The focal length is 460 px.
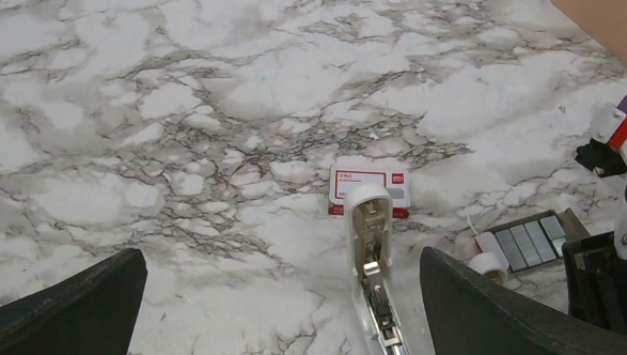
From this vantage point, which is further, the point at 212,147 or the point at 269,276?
the point at 212,147

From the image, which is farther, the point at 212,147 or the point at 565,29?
the point at 565,29

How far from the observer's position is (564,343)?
0.242 ft

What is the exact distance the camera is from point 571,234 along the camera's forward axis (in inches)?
14.78

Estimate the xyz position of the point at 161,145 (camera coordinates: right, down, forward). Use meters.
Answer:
(-0.141, -0.029, 0.429)

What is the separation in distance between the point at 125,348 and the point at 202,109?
34.4cm

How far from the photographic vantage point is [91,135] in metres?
0.435

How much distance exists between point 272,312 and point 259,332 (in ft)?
0.059

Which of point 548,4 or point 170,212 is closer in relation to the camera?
point 170,212

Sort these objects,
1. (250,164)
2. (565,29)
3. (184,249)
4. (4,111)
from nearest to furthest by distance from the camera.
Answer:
(184,249) → (250,164) → (4,111) → (565,29)

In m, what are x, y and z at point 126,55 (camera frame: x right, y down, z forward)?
(-0.195, -0.127, 0.482)

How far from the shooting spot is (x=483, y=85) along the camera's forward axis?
46.3 centimetres

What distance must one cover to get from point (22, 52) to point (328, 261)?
0.390 m

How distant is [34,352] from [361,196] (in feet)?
0.695

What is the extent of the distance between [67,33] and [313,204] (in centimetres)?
33.2

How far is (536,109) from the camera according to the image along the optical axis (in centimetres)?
45.0

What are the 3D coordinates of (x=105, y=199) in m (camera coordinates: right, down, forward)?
(-0.184, 0.020, 0.403)

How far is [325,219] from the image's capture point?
395 mm

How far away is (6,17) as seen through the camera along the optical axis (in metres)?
0.507

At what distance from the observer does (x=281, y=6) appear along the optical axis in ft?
1.687

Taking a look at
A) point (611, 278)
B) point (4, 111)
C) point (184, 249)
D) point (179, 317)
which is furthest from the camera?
point (4, 111)

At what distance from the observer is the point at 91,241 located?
1.261 feet

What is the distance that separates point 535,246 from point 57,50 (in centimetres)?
50.1
